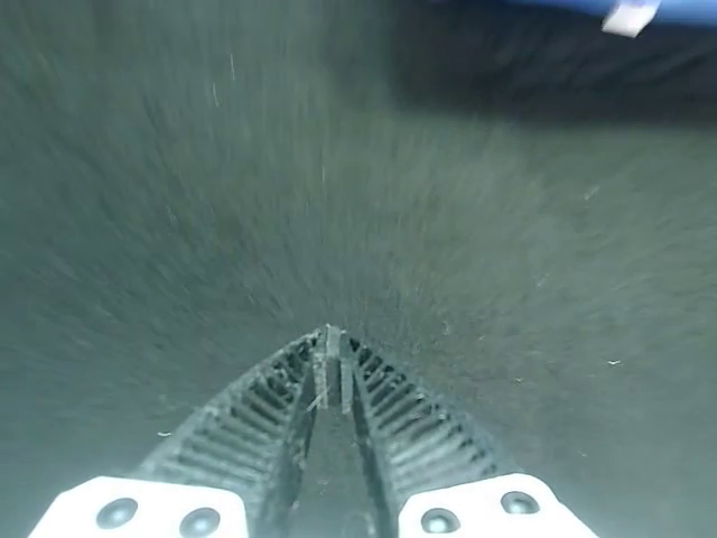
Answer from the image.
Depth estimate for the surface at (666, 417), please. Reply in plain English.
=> That's 18.8cm.
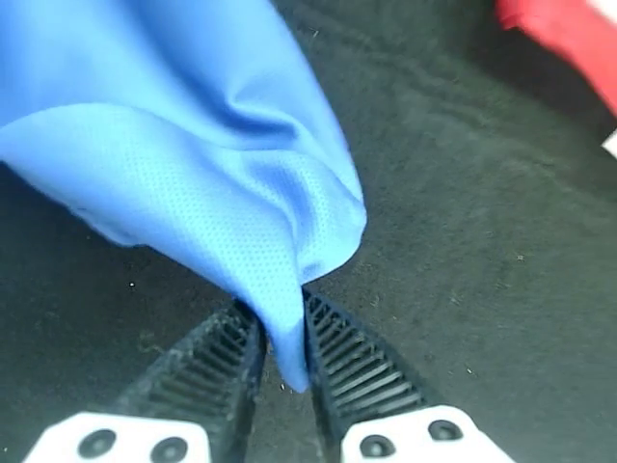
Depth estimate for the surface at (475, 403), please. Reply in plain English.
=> That's 23.0cm.
